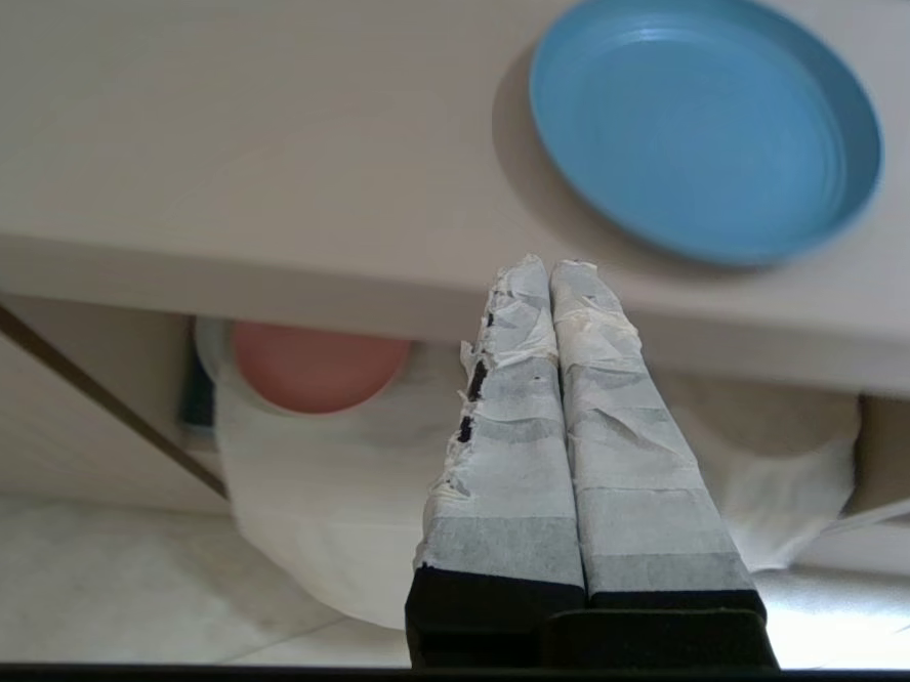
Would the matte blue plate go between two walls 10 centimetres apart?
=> no
